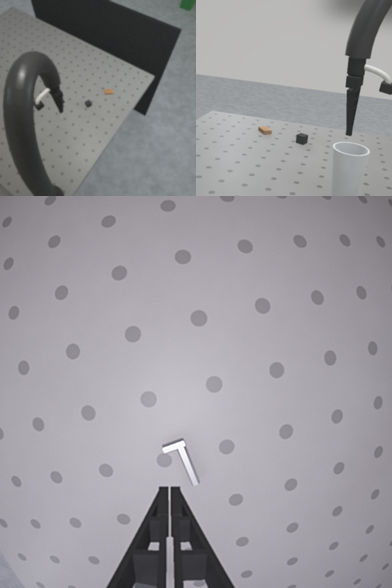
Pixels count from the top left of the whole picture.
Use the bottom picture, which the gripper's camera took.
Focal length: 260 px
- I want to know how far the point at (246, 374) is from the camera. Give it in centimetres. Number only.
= 18.5
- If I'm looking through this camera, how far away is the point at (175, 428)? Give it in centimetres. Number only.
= 18.8
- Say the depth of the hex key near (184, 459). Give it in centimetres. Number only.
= 18.5
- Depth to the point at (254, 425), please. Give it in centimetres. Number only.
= 19.0
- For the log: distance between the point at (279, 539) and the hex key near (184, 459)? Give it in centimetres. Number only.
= 12.8
